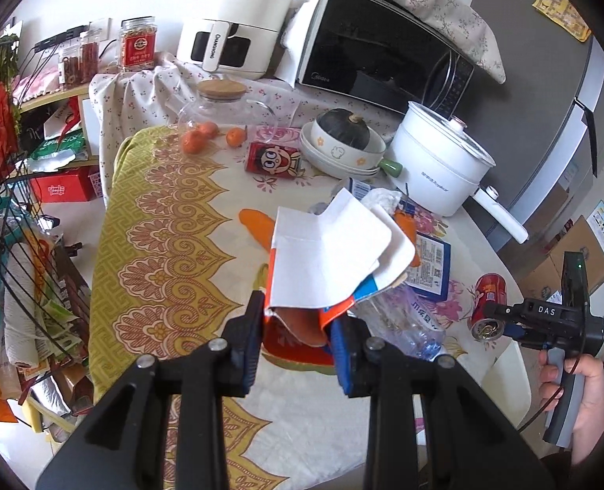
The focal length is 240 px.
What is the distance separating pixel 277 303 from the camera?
3.86 inches

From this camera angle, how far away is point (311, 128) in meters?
0.441

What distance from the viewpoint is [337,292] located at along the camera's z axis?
103 mm

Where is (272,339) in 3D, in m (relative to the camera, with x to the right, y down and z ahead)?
(-0.014, 0.045, 0.108)

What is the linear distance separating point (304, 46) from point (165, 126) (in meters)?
0.323

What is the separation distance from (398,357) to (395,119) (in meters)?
0.669

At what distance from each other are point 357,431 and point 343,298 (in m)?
0.182

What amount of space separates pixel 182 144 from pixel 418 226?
18.07 inches

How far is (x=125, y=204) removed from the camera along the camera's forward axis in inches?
10.34

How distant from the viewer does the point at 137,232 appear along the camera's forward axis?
245 mm

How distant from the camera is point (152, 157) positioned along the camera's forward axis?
13.08 inches

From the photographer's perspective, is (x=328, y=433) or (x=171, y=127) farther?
(x=171, y=127)

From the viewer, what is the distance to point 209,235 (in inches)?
10.96

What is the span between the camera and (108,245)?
0.719 ft

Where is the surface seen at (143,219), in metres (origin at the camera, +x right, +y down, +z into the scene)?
(-0.201, -0.031, 0.259)

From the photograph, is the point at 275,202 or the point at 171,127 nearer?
the point at 275,202

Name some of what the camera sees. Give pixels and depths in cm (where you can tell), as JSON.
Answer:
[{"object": "floral tablecloth", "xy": [156, 235], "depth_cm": 25.3}, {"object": "red can", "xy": [489, 287], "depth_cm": 24.8}, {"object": "crushed clear plastic bottle", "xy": [408, 325]}, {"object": "orange-and-white carton", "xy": [326, 258], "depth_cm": 11.9}, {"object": "blue box", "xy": [430, 266], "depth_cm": 30.5}]

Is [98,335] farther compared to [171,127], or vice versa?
[171,127]
